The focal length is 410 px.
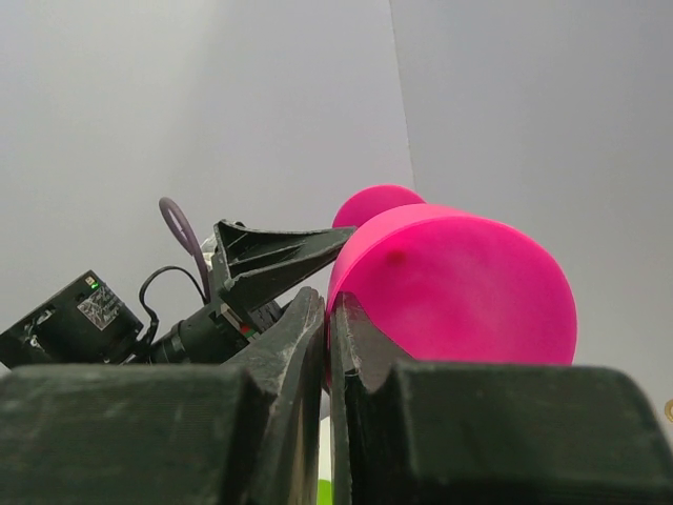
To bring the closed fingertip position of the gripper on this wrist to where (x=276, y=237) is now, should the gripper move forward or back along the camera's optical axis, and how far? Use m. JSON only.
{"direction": "forward", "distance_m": 0.120}

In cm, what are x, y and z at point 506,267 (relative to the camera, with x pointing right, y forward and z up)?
(6.2, 14.7, -0.7)

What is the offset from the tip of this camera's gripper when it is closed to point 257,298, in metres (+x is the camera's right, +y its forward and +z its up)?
(-0.040, 0.081, -0.009)

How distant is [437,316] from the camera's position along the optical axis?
172 mm

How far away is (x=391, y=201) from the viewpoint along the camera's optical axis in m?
0.28

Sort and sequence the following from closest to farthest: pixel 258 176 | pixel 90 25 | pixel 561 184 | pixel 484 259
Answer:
pixel 484 259 → pixel 90 25 → pixel 561 184 → pixel 258 176

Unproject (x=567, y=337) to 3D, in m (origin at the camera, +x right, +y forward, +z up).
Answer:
(0.076, 0.134, -0.029)

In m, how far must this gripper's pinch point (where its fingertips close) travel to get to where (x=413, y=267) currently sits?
0.04

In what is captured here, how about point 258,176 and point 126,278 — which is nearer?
point 126,278

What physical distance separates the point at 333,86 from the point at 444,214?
662 millimetres

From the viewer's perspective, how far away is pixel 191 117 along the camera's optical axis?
24.26 inches

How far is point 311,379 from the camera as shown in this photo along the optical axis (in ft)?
0.31

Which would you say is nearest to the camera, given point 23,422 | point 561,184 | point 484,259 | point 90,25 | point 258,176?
point 23,422

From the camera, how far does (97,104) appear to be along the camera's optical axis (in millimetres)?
552

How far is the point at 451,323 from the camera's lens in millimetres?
169

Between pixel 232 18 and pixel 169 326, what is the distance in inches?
19.28

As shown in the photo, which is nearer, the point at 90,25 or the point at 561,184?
the point at 90,25

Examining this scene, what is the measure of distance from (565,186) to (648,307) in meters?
0.20

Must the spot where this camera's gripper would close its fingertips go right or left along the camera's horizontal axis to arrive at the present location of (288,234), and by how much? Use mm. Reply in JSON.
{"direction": "left", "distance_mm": 26}

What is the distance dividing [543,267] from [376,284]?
64mm

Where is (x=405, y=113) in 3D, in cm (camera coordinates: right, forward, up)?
(14.3, 82.1, 27.1)

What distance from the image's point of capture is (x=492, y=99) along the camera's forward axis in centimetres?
65.3

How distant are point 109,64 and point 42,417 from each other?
25.43 inches

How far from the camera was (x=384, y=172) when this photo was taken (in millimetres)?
825

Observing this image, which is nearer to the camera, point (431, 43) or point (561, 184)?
point (561, 184)

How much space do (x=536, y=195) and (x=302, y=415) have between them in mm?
673

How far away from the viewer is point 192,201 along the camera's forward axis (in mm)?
641
